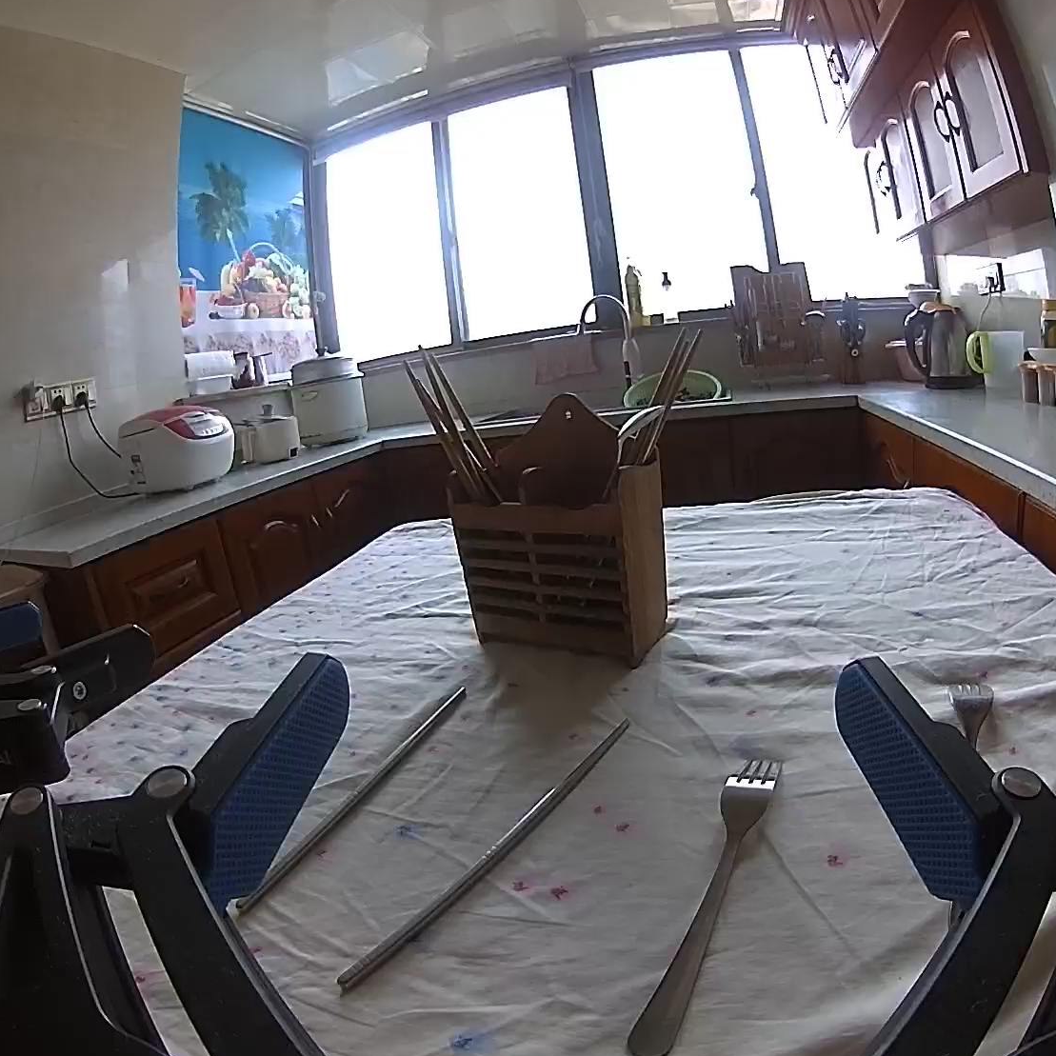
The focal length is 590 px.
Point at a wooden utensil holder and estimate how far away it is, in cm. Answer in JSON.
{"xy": [578, 580], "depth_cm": 40.1}
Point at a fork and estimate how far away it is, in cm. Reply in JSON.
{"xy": [743, 803], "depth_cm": 23.0}
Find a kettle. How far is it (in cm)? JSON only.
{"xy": [933, 330], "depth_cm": 138.6}
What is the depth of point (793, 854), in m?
0.205
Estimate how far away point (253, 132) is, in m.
1.902
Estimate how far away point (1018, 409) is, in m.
0.927
